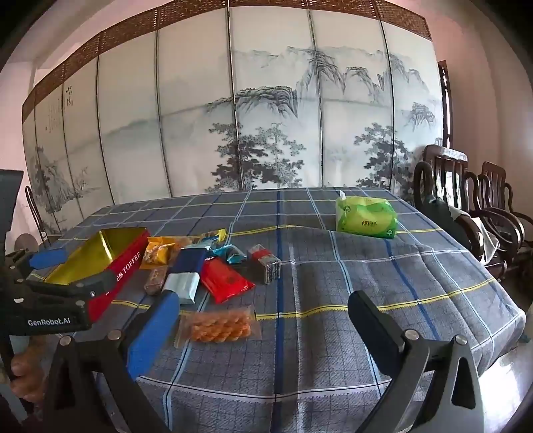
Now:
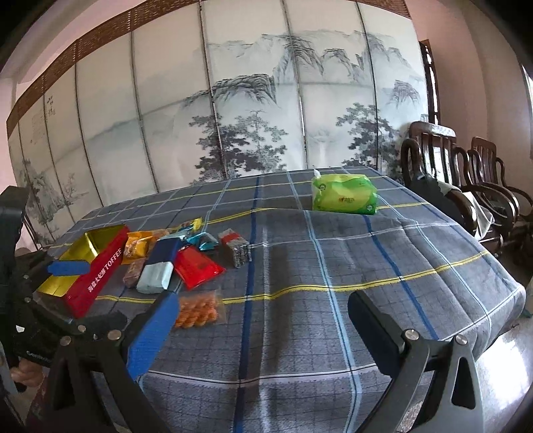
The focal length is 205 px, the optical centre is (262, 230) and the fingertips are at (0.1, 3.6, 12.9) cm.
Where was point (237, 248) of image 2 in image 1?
[269, 265]
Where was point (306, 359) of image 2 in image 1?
[340, 375]
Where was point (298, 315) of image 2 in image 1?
[331, 334]
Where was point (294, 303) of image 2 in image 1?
[326, 322]
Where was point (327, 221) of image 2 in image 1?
[351, 244]
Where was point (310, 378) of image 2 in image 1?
[344, 392]
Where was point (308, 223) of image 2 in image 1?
[333, 244]
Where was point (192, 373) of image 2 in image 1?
[226, 388]
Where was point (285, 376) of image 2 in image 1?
[321, 390]
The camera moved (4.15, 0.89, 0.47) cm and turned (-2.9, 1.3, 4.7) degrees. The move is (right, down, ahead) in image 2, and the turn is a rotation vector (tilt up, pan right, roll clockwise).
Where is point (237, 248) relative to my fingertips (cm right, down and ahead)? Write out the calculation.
In image 1: (269, 265)
Lens distortion: small
Corrected for the turn = (269, 265) rotated by (2.9, -1.3, -4.7) degrees = (267, 254)
Parallax in x = 267 − 237 = 30 px
Pixels from centre = 267 − 262 = 5 px
Depth = (focal length × move right − pixels from centre × move ahead) ÷ parallax = (205 × 4.15 − 5 × 0.47) ÷ 30 = (850.75 − 2.35) ÷ 30 = 848.4 ÷ 30 = 28.3 cm
Right of the camera = (x − centre x) × depth ÷ focal length = (237 − 262) × 28.3 ÷ 205 = -3.5 cm
Down from the camera = (y − centre y) × depth ÷ focal length = (248 − 230) × 28.3 ÷ 205 = 2.5 cm
From the fingertips = (right, down, depth) − fingertips = (-3.5, 2.5, 28.3) − (0.1, 3.6, 12.9) = (-3.6, -1.1, 15.4) cm
Between the fingers? no
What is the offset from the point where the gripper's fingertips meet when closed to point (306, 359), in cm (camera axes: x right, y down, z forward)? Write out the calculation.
In image 1: (340, 375)
Lens distortion: too large to triangulate
Estimated depth ≈ 15.3 cm
Right of the camera ≈ 3.9 cm
Down from the camera ≈ 11.6 cm
From the fingertips = (right, down, depth) − fingertips = (3.9, 11.6, 15.3) − (0.1, 3.6, 12.9) = (3.8, 8.0, 2.4) cm
Between the fingers? no
